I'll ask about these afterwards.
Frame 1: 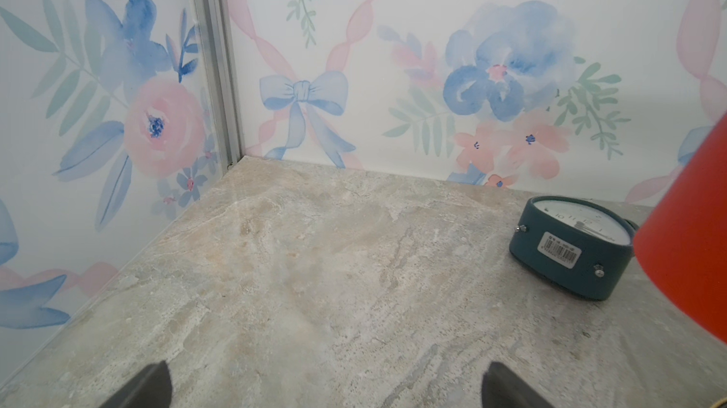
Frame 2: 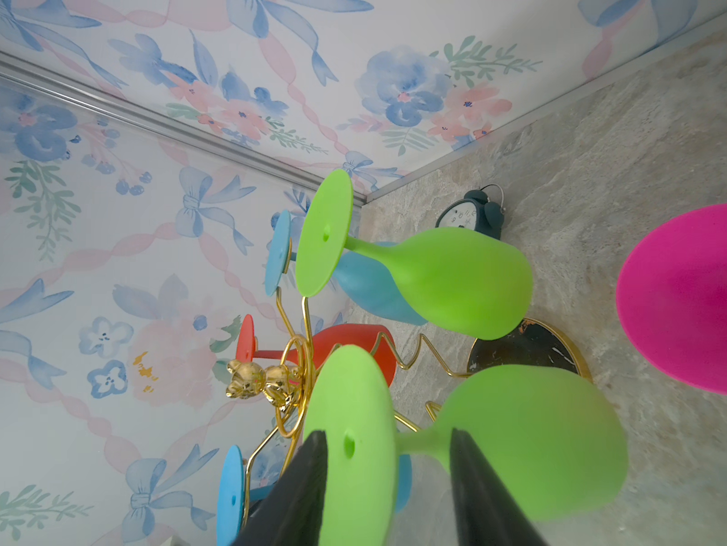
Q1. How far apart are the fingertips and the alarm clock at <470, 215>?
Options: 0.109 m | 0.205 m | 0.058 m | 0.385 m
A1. 0.385 m

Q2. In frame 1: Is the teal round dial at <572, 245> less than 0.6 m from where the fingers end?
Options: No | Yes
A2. Yes

